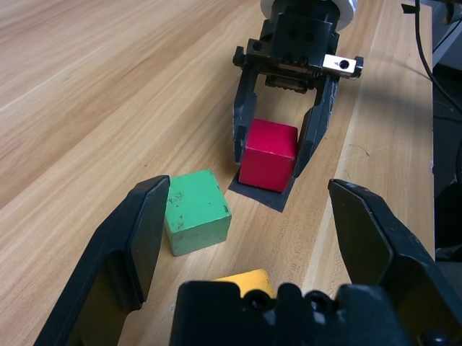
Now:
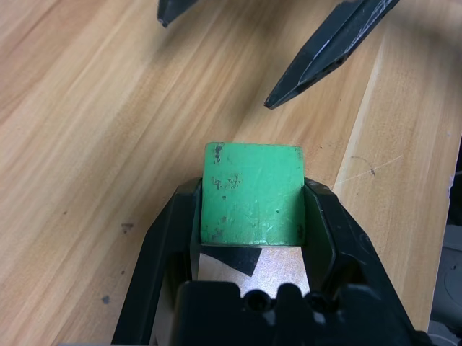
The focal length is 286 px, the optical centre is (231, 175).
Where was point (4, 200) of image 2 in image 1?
[105, 156]
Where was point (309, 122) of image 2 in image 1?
hidden
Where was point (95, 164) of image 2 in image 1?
[167, 140]
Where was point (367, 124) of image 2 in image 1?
[358, 126]
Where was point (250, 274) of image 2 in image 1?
[281, 211]
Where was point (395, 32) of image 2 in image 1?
[370, 79]
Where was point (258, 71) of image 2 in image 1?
[276, 96]
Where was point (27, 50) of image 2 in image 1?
[126, 81]
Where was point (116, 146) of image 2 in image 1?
[181, 131]
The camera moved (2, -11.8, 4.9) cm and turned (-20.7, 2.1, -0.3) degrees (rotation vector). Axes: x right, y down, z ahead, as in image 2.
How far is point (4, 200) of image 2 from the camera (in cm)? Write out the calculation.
Same point in image 1: (105, 156)
Lens distortion: small
Corrected for the turn = (105, 156) rotated by (20.7, -2.1, 0.3) degrees = (79, 42)
Shift in y = 42 - 200 = -158 px
Pixels from centre = 42 - 175 = -133 px
Depth = (focal length * move down - pixels from centre * move ahead) / shift = (286 * (-11.8) - (-133) * 4.9) / (-158) = (-3374.8 - (-651.7)) / (-158) = -2723.1 / (-158) = 17.2 cm
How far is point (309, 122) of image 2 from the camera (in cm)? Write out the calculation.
Same point in image 1: hidden, so can't triangulate
Depth ≈ 21.7 cm
